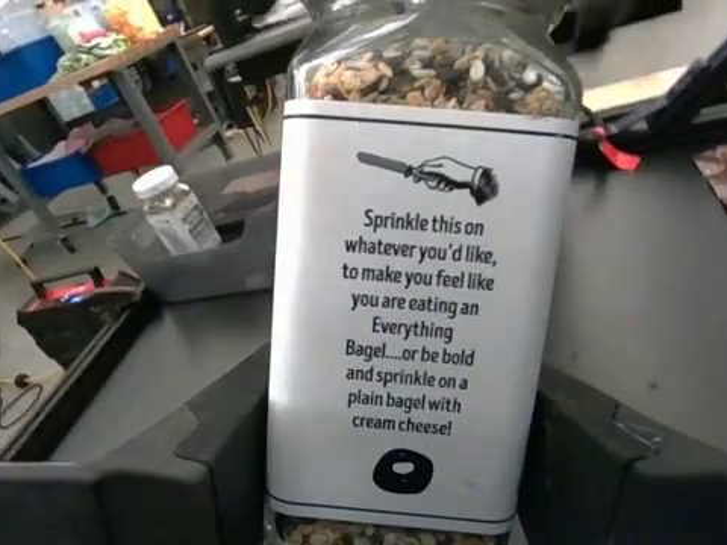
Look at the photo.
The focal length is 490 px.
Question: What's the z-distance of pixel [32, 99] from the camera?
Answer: About 2546 millimeters

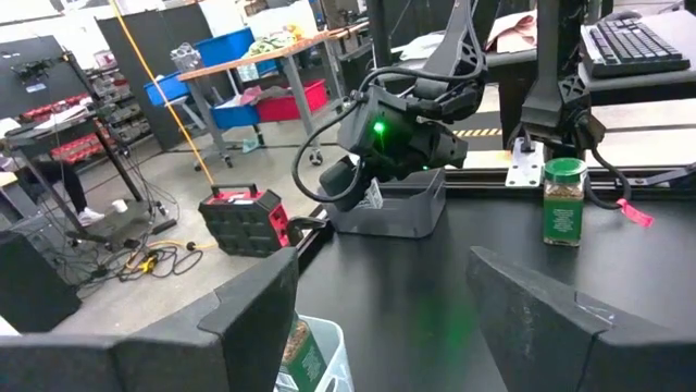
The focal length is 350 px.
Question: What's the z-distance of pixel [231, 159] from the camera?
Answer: About 3926 millimeters

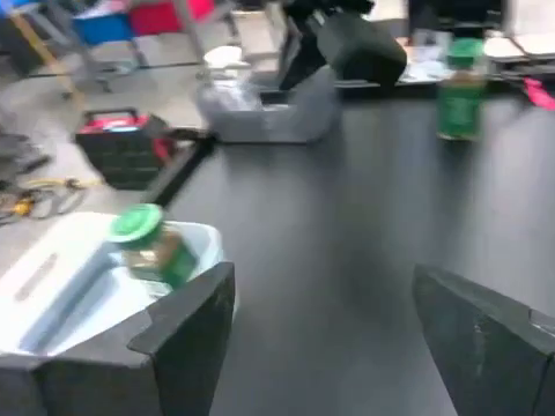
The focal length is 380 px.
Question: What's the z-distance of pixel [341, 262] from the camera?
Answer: About 362 millimeters

